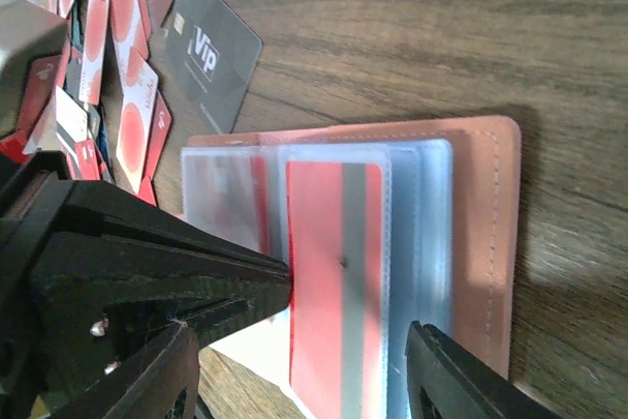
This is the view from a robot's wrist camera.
Someone says the black card @ 213,50 is farther from the camera than the red circle @ 130,117. Are they right?
(a) no (b) yes

a

Taking the top-left corner as the origin, which would have the minimum y pixel coordinate, the red circle @ 130,117 or the black card @ 213,50?
(a) the red circle (b) the black card

b

Which answer, left or right, is the mistaken side of the gripper where the red card @ 160,125 sits in the camera view?
(a) left (b) right

b

With y measured upward from the image's bottom edge, which of the red circle @ 130,117 or the black card @ 213,50 comes first when sorting by y ascending?
(a) the black card (b) the red circle

b

